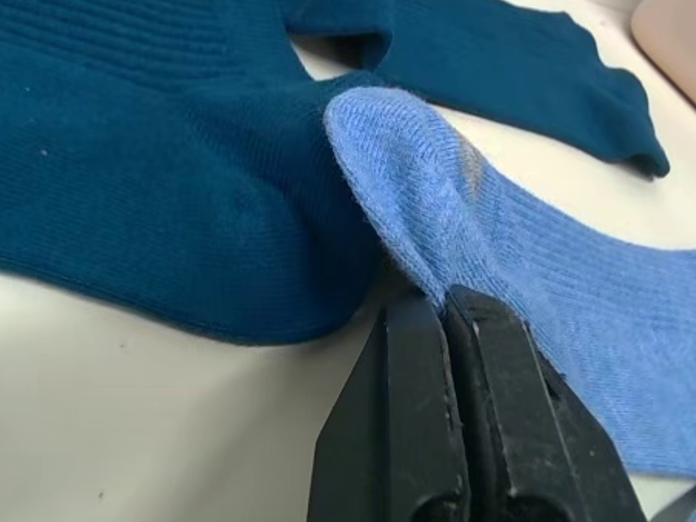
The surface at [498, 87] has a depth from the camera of 21.4cm.
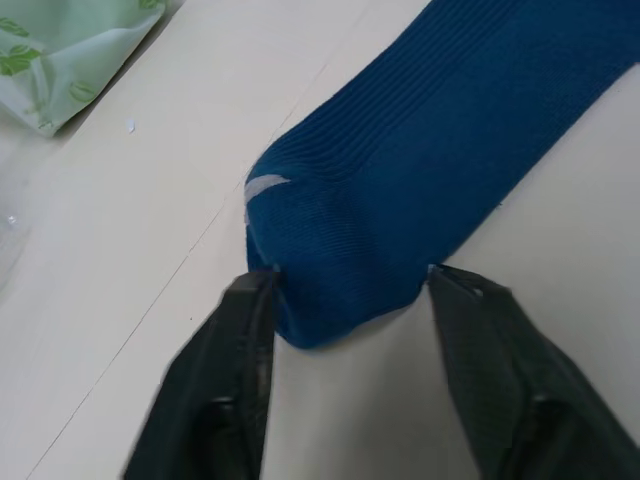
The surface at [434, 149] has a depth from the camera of 11.6cm.
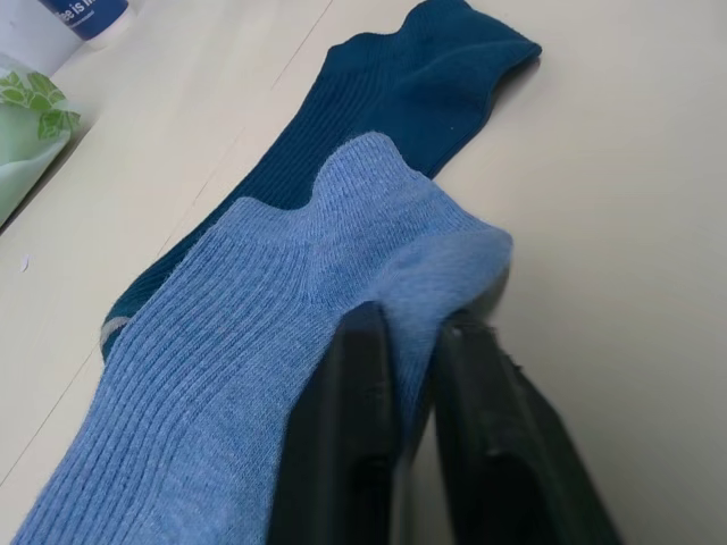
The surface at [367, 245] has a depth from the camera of 11.6cm.
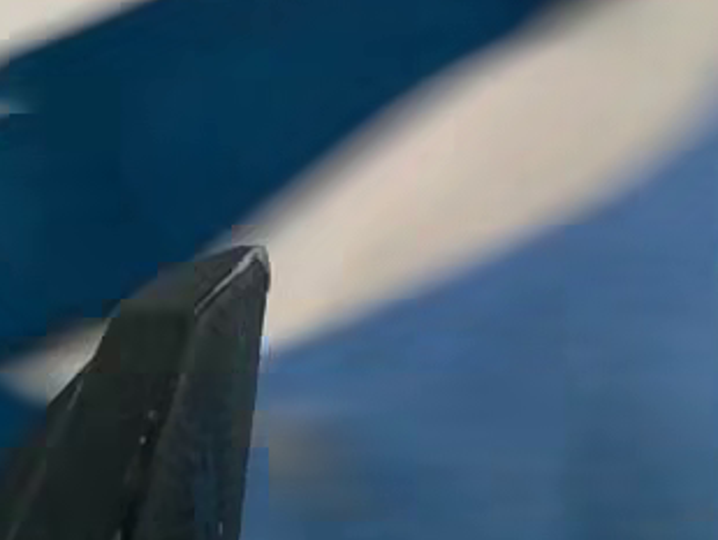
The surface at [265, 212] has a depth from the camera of 19.4cm.
